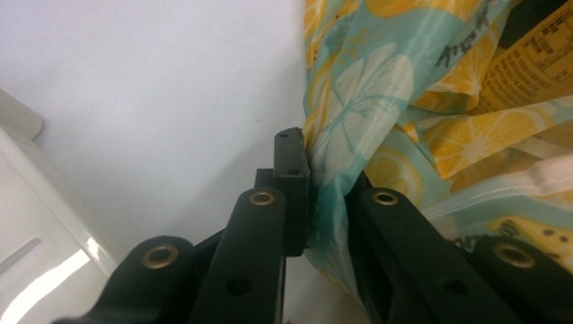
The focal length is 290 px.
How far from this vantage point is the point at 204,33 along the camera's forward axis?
0.163 metres

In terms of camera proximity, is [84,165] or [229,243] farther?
[84,165]

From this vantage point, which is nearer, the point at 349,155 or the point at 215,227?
the point at 349,155

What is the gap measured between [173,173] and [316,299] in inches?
3.31

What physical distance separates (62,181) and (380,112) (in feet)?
0.445

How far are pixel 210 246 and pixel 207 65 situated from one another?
115mm

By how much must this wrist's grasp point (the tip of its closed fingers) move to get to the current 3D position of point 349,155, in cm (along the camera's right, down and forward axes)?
(1.3, 0.3, -2.7)

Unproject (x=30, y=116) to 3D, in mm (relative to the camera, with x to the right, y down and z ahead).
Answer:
(-113, -20, 128)

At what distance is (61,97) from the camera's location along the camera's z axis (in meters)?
0.143

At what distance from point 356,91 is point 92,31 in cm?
15.4

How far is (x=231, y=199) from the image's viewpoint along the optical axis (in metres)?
0.133

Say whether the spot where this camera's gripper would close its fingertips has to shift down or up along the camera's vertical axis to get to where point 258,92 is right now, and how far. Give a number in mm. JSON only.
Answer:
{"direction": "up", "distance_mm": 32}

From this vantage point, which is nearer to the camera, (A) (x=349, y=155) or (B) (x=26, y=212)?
(A) (x=349, y=155)

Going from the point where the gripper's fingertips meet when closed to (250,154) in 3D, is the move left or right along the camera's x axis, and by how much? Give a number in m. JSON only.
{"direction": "left", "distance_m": 0.022}

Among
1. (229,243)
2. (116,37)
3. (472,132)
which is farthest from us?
(116,37)

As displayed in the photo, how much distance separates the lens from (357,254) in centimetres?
7.8

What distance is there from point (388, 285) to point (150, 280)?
0.051 m

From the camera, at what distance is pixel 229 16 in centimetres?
16.8

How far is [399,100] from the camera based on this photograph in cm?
7.6

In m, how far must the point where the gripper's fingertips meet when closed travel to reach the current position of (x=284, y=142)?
0.008

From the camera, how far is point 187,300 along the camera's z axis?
5.8 cm

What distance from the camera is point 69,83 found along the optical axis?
146 millimetres

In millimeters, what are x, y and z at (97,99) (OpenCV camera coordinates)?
(-93, -31, 144)

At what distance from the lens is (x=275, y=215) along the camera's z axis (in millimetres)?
70

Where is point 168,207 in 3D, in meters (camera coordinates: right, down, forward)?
(-0.052, 0.020, 0.130)

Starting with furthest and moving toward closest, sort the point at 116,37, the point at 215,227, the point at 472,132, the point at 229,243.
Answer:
the point at 116,37, the point at 215,227, the point at 472,132, the point at 229,243
